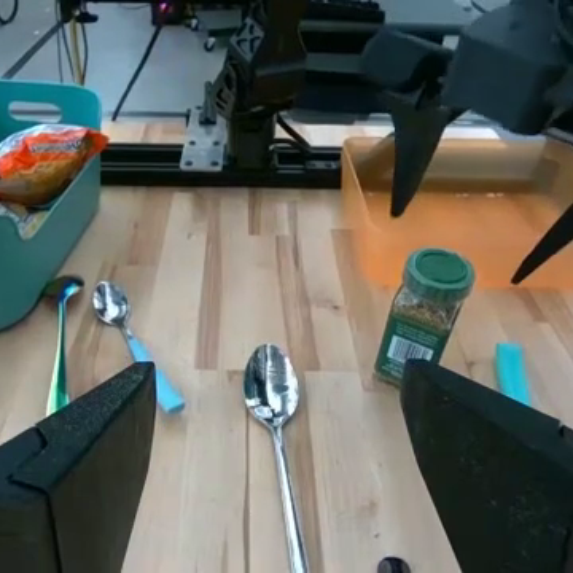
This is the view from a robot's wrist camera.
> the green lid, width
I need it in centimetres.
4.1 cm.
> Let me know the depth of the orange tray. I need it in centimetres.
59.5 cm.
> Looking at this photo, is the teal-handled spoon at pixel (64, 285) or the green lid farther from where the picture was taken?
The teal-handled spoon.
